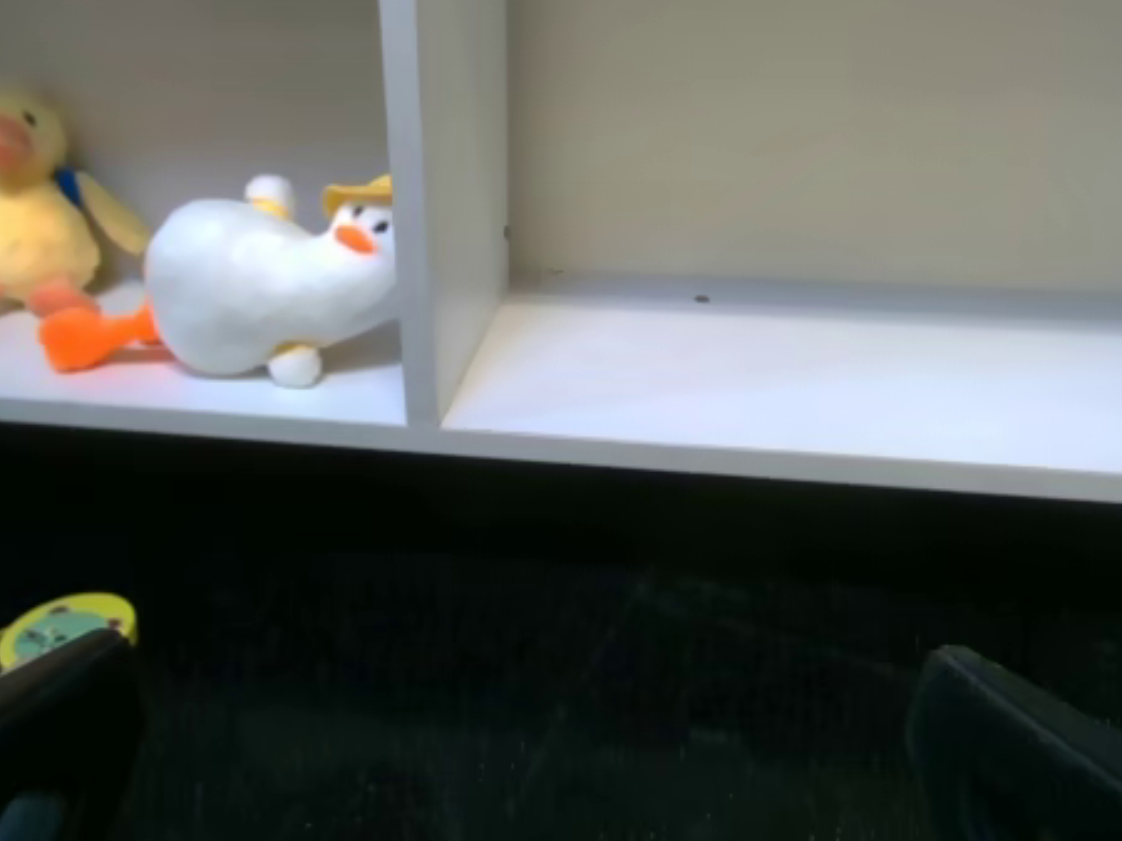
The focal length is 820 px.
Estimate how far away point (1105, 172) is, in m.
0.430
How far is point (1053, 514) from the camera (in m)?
0.416
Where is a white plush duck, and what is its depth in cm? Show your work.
Location: (269, 291)
Opposite edges: (218, 202), (218, 373)
Apparent size = 373 - 202 = 171 px
Actual size ~ 7.3 cm
Depth = focal length * actual size / apparent size = 820 * 7.3 / 171 = 35.0 cm
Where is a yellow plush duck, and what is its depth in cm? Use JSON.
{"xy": [21, 207], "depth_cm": 41.7}
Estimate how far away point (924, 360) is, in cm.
38.3
